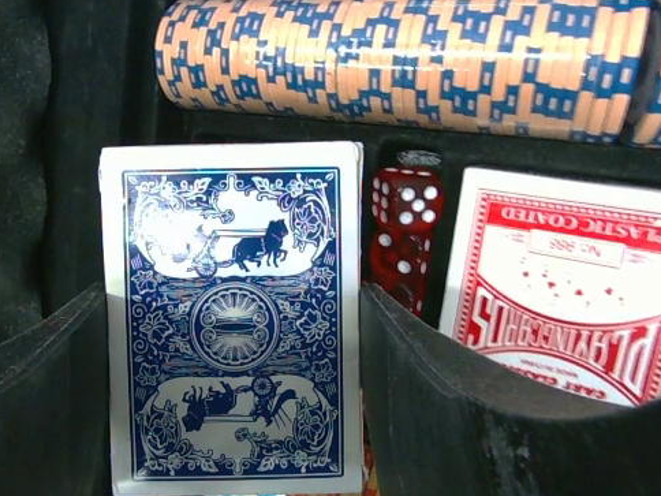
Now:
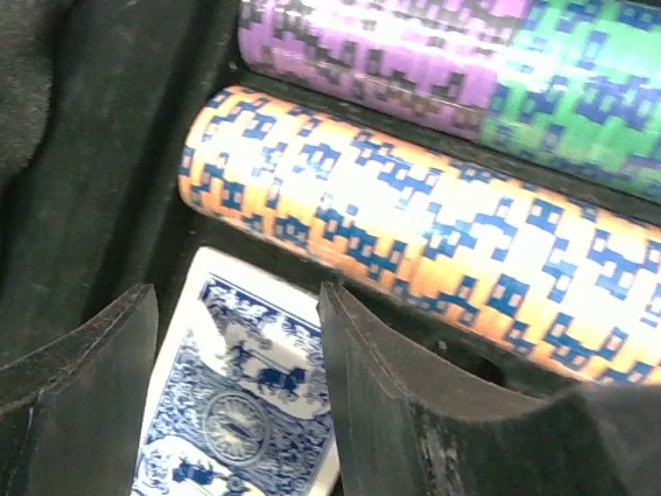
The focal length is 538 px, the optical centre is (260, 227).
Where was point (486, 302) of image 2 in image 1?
[392, 84]
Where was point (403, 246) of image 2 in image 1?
[322, 64]
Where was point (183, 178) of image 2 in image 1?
[160, 77]
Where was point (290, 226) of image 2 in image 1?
[243, 83]
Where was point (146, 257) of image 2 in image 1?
hidden
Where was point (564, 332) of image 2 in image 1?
[451, 84]
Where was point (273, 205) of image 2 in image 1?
[226, 71]
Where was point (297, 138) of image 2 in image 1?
[231, 15]
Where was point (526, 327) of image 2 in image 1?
[425, 92]
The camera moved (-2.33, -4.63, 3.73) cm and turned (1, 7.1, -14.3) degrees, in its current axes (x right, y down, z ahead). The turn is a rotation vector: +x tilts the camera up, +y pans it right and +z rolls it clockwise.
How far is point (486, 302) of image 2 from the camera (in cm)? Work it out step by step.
In image 1: (392, 84)
Lens distortion: small
With the camera's turn undone = (392, 84) rotated by (-1, -7.1, 14.3) degrees = (352, 125)
Shift in y = 125 - 302 = -177 px
Pixels from centre = 125 - 227 = -102 px
Depth = (focal length * move down - pixels from centre * move ahead) / shift = (538 * (-4.63) - (-102) * 3.73) / (-177) = (-2490.94 - (-380.46)) / (-177) = -2110.48 / (-177) = 11.9 cm
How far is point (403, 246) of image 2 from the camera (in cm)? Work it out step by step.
In image 1: (322, 64)
Lens distortion: small
With the camera's turn undone = (322, 64) rotated by (-1, -7.1, 14.3) degrees = (292, 88)
Shift in y = 88 - 246 = -158 px
Pixels from centre = 88 - 227 = -139 px
Depth = (focal length * move down - pixels from centre * move ahead) / shift = (538 * (-4.63) - (-139) * 3.73) / (-158) = (-2490.94 - (-518.47)) / (-158) = -1972.47 / (-158) = 12.5 cm
